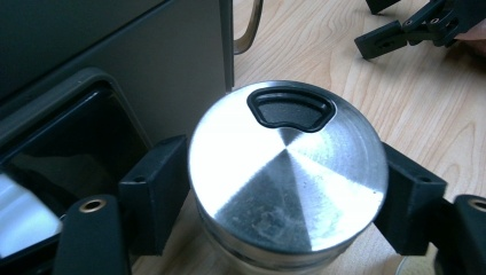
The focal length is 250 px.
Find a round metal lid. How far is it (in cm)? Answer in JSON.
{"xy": [289, 180], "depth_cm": 7.1}
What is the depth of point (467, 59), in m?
0.274
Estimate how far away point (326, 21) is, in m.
0.328
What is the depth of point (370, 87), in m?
0.253
